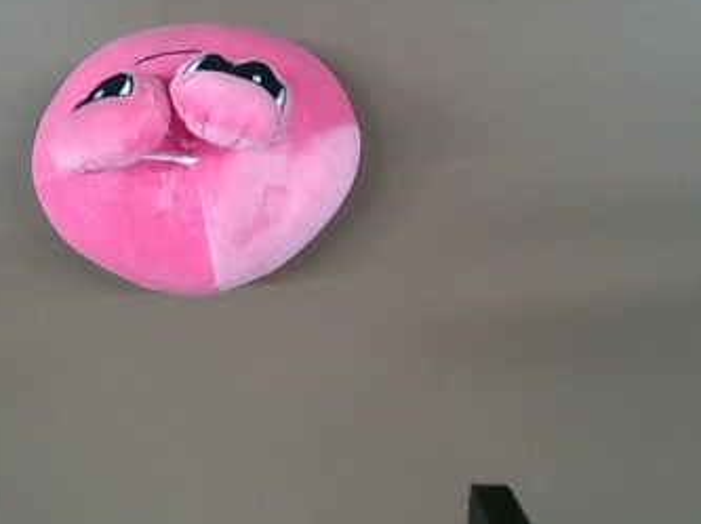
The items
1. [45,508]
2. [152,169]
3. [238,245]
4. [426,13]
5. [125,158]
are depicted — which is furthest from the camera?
[45,508]

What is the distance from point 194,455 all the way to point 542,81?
354 millimetres

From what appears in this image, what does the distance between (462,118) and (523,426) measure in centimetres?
22.2

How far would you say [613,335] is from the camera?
0.580m

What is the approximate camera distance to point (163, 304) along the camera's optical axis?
1.840 ft

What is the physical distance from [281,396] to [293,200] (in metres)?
0.193

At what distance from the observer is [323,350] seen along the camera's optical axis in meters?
0.574

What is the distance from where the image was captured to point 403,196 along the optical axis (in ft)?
1.804

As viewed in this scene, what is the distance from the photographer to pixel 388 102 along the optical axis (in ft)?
1.752

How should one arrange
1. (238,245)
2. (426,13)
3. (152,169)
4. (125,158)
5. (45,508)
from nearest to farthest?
(125,158)
(152,169)
(238,245)
(426,13)
(45,508)

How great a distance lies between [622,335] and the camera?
0.580 metres

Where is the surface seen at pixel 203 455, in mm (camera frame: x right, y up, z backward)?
(-107, -139, -589)

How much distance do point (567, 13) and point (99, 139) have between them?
32.3cm

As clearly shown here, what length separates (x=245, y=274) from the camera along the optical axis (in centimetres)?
45.3

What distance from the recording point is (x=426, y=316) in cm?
57.1

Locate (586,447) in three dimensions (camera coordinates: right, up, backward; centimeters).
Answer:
(16.6, -13.1, -60.0)

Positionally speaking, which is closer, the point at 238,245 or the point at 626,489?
the point at 238,245

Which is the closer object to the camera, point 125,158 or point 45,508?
point 125,158

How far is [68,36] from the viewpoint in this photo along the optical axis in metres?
0.513

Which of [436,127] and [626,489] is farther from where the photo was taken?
[626,489]

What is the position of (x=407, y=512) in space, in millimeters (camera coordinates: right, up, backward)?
(40, -181, -607)

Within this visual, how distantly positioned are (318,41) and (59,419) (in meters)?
0.323

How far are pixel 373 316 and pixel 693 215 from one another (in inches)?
8.87
